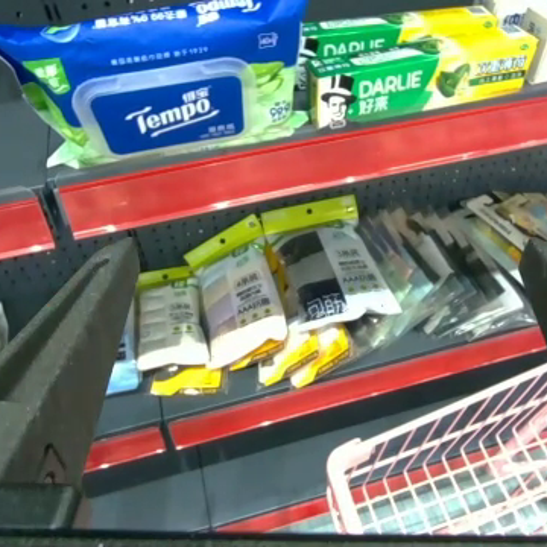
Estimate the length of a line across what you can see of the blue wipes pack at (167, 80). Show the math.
Real size ≈ 16.2 cm
Opposite edges: (25, 96), (294, 66)
Apparent size = √((294 - 25)² + (96 - 66)²) = 271 px
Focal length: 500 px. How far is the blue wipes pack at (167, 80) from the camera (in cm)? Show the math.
Distance = focal length · real size / apparent size = 500 · 16.2 / 271 = 29.9 cm
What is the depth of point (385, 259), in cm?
72.8
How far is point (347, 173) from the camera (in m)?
0.376
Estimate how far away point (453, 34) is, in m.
0.380
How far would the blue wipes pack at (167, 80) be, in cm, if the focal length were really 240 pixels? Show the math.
Distance = focal length · real size / apparent size = 240 · 16.2 / 271 = 14.3 cm
